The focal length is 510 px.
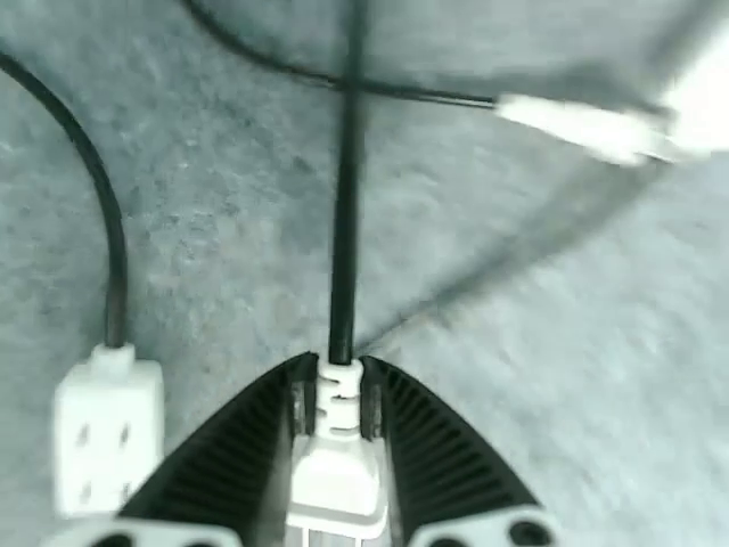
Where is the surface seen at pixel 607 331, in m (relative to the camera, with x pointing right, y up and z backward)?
(0.079, -0.020, -0.178)

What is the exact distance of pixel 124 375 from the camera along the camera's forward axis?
160 millimetres

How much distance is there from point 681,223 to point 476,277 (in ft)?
0.226

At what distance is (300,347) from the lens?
17.3 centimetres

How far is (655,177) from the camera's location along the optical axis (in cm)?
16.3

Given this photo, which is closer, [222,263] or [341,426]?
[341,426]

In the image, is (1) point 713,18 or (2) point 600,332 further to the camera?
(2) point 600,332

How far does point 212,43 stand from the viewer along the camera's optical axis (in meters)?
0.143

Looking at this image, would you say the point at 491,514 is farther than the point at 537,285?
No

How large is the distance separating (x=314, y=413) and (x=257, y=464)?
28mm

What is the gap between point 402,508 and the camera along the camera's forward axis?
0.084 m

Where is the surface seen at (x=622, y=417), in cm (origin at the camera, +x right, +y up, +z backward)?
(8.9, -5.3, -18.9)

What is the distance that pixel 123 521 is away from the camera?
2.89 inches

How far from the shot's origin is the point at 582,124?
0.473ft

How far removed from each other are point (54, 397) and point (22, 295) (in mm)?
37

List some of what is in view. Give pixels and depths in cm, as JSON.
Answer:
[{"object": "white two-prong plug", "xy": [332, 472], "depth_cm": 12.6}]

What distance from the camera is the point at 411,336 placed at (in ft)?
0.572

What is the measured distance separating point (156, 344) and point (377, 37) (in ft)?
0.390
